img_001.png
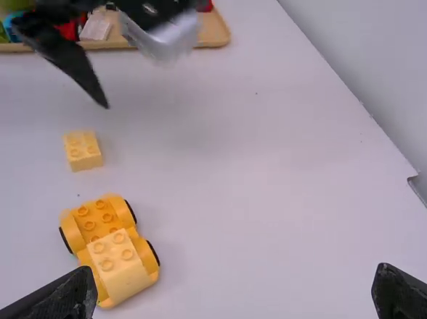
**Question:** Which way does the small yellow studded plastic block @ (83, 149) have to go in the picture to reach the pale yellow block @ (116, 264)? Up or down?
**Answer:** down

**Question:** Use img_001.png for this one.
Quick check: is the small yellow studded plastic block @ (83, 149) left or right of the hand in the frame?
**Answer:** left

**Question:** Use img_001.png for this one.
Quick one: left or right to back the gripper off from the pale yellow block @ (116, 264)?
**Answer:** right

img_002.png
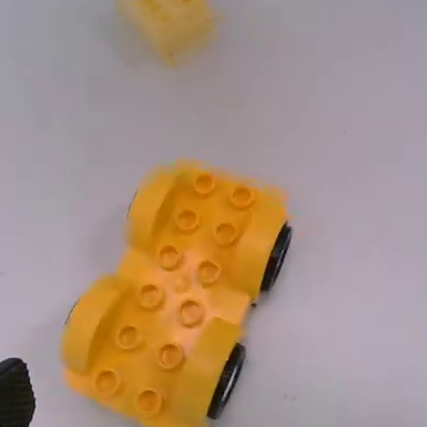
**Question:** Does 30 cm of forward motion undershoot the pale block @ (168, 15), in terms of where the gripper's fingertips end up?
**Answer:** no

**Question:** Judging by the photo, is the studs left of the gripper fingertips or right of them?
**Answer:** left

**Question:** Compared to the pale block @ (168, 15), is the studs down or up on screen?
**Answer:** down

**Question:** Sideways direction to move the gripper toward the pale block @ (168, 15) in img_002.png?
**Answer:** left

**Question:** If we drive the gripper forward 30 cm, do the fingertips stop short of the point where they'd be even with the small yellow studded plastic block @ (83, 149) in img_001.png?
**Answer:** no

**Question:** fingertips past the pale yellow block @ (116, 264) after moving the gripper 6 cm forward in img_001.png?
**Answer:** no

